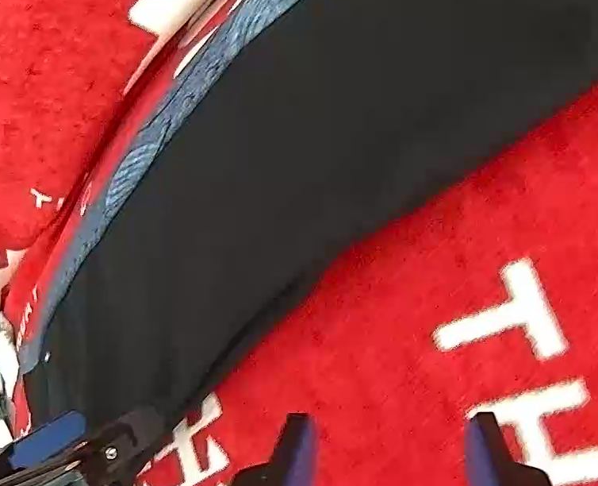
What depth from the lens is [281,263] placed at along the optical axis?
19.5 cm

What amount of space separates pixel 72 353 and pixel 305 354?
30.1 cm

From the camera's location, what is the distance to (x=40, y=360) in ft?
1.627

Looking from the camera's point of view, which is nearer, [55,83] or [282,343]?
[282,343]

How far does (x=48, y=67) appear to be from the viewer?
316 mm

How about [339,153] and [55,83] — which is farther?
[55,83]

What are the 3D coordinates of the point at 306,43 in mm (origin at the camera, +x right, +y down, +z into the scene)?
(1, -88, 204)

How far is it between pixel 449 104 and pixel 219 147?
4.90 inches

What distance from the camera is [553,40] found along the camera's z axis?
13.1 centimetres

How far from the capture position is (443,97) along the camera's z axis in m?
0.157

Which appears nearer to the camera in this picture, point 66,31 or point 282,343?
point 282,343

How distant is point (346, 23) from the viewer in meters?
0.190

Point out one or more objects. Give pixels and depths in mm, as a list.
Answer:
- pants (425,56): 164 mm

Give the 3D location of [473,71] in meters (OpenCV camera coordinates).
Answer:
(0.056, -0.060, 0.151)

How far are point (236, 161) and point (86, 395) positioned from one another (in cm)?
27.1

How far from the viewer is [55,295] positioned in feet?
1.382

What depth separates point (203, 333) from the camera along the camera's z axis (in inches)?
9.33

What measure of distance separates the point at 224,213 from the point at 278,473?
155mm
